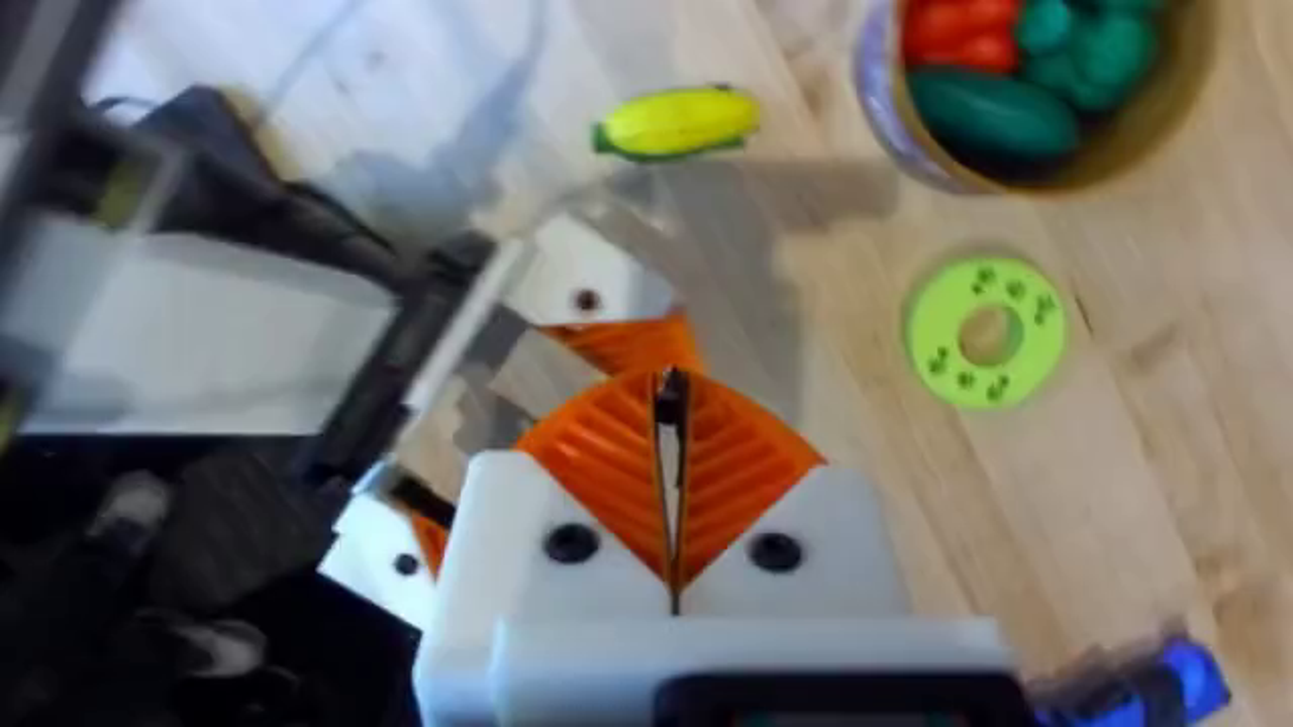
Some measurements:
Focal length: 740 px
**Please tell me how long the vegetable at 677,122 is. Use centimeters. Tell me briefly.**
From one end to the other, the vegetable at 677,122 is roughly 8.9cm.

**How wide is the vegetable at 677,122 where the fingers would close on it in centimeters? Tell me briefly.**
Width-wise, the vegetable at 677,122 comes in at 3.5cm.

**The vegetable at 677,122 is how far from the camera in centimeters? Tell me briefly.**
The depth of the vegetable at 677,122 is 38.9cm.

